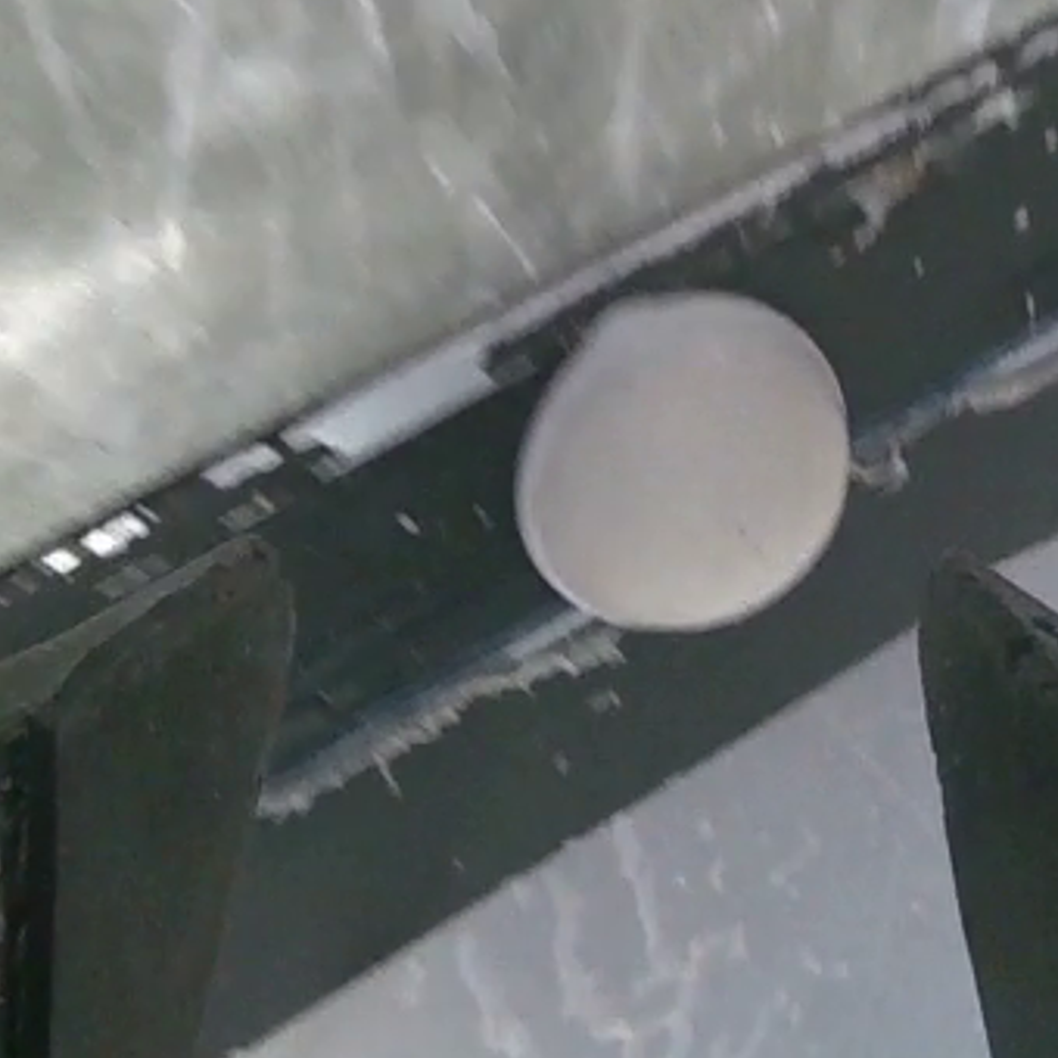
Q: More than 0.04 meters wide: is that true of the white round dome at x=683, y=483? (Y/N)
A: Y.
